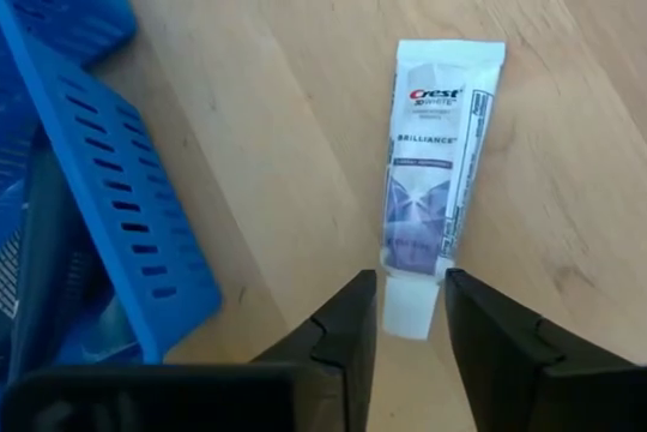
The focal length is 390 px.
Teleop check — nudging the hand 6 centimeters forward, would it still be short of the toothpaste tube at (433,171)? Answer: no
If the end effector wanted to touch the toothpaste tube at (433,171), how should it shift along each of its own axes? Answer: right by 0.9 centimeters, then up by 2.6 centimeters, then forward by 2.4 centimeters
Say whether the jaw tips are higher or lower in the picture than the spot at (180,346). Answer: higher
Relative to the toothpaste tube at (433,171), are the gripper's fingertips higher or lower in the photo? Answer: lower
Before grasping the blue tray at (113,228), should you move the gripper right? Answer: no
